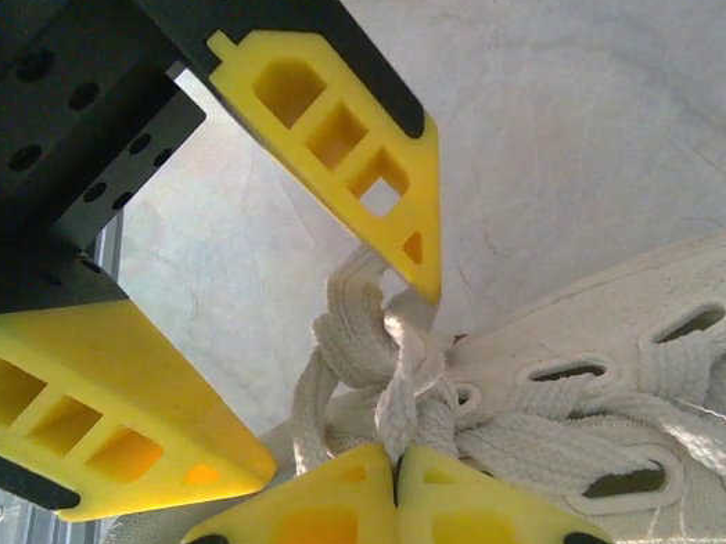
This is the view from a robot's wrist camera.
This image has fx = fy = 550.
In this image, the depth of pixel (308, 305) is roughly 10.9 inches.
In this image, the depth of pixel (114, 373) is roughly 4.2 inches.
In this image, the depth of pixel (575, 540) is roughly 2.4 inches.
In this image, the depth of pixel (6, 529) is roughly 14.3 inches.
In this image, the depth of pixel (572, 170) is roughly 8.5 inches.
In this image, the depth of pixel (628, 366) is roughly 4.6 inches.
